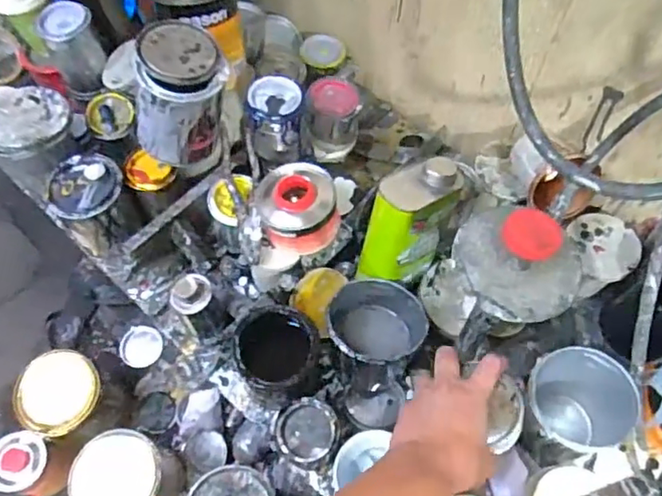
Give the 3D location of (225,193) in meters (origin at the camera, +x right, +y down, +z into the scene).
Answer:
(-0.140, -0.073, 0.775)

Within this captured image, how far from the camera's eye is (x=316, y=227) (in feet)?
2.371

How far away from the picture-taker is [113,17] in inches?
33.98

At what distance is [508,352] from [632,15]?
1.406ft

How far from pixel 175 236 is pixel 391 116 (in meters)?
0.414

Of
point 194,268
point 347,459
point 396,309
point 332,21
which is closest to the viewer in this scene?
point 347,459

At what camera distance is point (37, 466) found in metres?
1.122

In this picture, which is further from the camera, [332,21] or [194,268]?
[332,21]

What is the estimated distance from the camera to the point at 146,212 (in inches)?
32.45

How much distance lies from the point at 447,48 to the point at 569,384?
1.595 feet

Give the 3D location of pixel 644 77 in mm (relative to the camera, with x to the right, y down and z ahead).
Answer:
(340, -185, 634)

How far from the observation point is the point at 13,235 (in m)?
1.555

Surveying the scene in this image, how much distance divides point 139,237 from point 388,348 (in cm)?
36.0

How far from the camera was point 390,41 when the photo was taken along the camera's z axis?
35.02 inches

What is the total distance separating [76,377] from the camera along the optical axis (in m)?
1.142

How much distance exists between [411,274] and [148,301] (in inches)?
14.49

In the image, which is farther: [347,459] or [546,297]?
[347,459]

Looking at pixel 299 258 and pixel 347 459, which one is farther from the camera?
pixel 299 258

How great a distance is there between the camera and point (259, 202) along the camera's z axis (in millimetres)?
748

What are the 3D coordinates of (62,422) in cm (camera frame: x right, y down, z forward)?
(-51.1, 33.2, 111.1)

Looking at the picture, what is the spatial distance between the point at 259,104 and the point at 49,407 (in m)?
0.784

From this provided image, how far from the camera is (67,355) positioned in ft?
3.793

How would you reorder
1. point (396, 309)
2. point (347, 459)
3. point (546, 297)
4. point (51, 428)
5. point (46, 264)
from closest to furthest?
point (546, 297)
point (347, 459)
point (396, 309)
point (51, 428)
point (46, 264)
